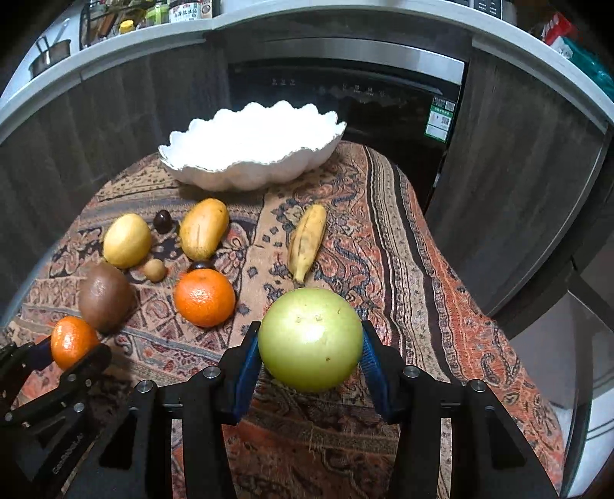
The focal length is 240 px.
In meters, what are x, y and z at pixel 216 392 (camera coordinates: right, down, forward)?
(-0.031, 0.043, 0.067)

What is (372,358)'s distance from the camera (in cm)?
8.5

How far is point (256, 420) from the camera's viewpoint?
5.05 inches

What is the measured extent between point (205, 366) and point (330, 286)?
0.397ft

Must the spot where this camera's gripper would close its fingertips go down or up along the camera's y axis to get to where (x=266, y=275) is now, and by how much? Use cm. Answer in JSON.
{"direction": "up", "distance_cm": 2.7}

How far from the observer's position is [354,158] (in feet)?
1.21

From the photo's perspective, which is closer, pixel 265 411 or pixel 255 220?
pixel 265 411

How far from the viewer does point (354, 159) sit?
0.36 metres

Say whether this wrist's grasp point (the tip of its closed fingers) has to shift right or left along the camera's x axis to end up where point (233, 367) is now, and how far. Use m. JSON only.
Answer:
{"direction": "left", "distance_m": 0.029}

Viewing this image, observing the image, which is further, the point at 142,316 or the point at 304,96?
the point at 304,96

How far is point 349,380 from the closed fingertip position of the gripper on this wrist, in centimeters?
5.5

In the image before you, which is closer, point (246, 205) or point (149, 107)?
point (246, 205)

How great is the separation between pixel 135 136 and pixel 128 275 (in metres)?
0.45

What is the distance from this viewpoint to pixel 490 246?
0.44 meters

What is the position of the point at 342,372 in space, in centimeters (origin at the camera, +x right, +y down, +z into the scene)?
(1.3, 4.3, 8.8)

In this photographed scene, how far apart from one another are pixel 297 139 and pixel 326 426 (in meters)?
0.41

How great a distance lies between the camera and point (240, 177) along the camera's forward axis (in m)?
0.24

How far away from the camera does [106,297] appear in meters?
0.15

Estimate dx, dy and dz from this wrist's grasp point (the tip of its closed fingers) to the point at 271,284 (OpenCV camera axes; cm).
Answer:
(-3.4, -1.9, 7.2)

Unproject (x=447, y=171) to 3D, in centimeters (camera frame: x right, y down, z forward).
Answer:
(28.1, -19.0, 39.8)

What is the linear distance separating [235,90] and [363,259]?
629mm

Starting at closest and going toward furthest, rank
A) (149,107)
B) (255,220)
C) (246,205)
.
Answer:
(255,220)
(246,205)
(149,107)

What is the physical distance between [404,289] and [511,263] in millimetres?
461

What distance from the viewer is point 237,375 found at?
2.93 inches

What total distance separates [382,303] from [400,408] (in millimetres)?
135

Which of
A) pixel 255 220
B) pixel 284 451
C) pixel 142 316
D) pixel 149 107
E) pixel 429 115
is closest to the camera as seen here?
pixel 284 451

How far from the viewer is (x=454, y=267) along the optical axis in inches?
21.22
